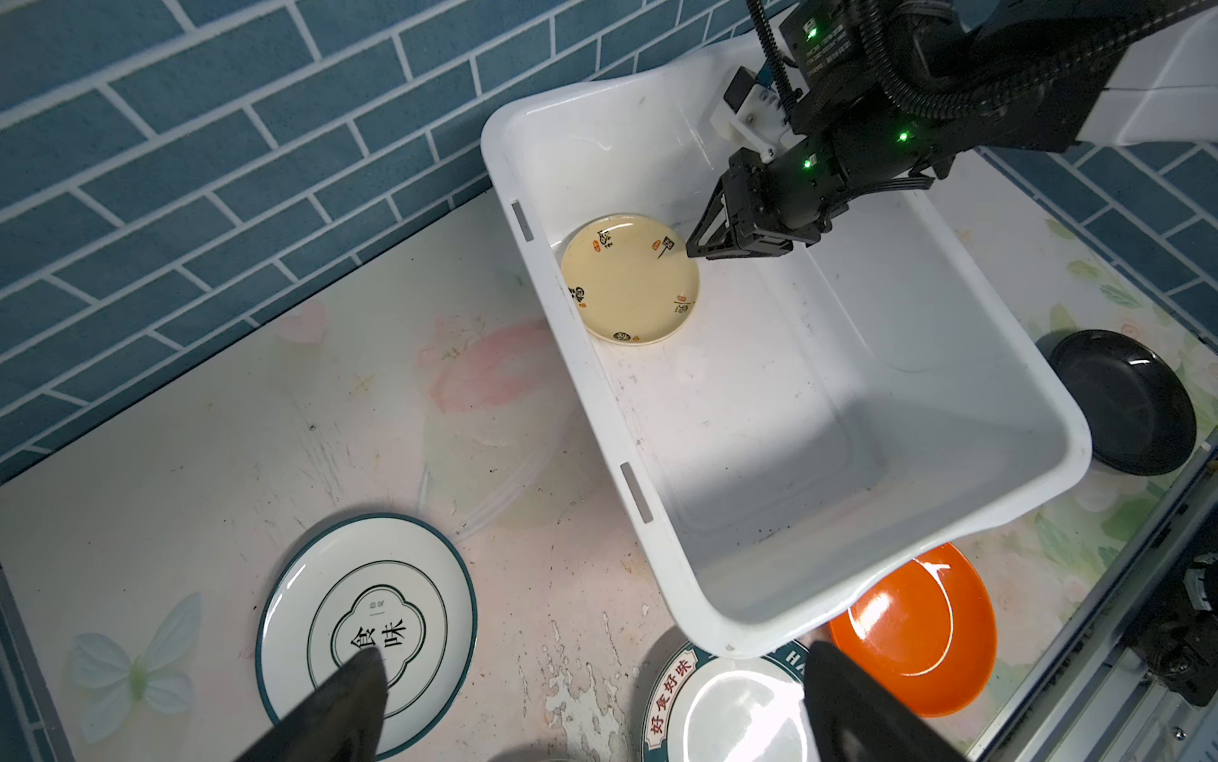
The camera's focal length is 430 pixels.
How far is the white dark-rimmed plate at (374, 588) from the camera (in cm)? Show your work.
Actual size: about 17.9 cm
Edge pixels: (271, 594), (468, 664)
Apparent size = sqrt((468 - 271)^2 + (664 - 594)^2) = 209 px
Distance = focal length * actual size / apparent size = 430 * 17.9 / 209 = 36.8 cm
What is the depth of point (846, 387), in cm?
44.3
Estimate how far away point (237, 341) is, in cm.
46.0
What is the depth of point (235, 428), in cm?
41.9
